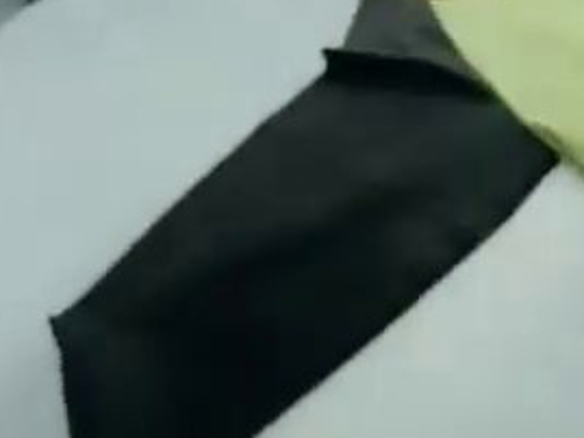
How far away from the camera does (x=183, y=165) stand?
0.251 metres

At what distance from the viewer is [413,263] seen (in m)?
0.179

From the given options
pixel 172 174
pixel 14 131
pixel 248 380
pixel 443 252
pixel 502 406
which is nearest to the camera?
pixel 502 406

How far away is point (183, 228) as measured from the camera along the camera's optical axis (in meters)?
0.216

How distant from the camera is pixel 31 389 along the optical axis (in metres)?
0.174

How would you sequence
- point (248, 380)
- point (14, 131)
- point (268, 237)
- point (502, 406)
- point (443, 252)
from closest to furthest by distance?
1. point (502, 406)
2. point (248, 380)
3. point (443, 252)
4. point (268, 237)
5. point (14, 131)

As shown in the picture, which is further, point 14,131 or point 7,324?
point 14,131

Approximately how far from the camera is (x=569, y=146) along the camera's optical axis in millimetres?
200

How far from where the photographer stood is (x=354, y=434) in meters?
0.139

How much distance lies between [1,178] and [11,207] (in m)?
0.050

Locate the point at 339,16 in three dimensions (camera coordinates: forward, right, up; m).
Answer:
(0.341, 0.042, 0.161)

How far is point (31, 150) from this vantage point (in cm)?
31.6

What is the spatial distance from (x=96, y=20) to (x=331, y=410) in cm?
52.9

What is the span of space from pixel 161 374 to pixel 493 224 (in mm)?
148

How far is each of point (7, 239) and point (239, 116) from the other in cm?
16.3

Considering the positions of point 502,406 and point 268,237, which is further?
point 268,237

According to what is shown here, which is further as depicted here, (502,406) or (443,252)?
(443,252)

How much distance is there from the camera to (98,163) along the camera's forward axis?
0.275 m

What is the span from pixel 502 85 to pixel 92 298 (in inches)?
9.74

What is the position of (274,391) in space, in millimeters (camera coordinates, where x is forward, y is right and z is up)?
(154, -5, -60)

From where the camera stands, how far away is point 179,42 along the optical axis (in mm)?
371

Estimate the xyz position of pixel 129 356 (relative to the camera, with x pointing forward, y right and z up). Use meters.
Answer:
(0.170, -0.065, -0.054)

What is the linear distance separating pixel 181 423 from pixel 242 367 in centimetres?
3.0
